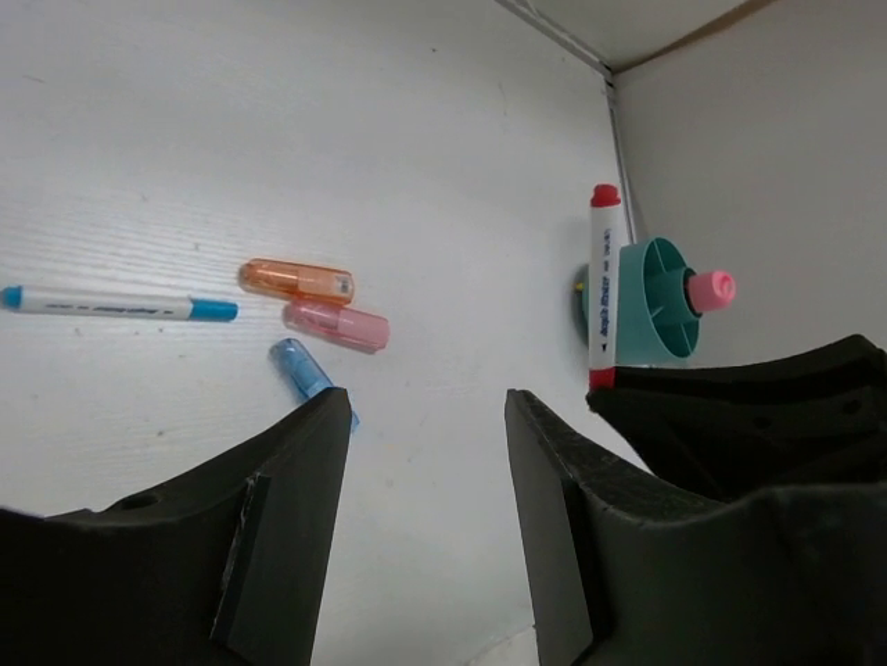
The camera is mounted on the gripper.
(1) Tell me how much farther the gripper must advance to line up with the blue cap seen at column 211, row 311.
Solution: Close to 15.3cm.
(2) Does the blue cap seen at column 211, row 311 appear on the right-hand side relative to the gripper? Reply YES or NO.
Solution: NO
(3) Quick one: fingertip distance to the orange capsule?
Solution: The orange capsule is 26.5cm away.
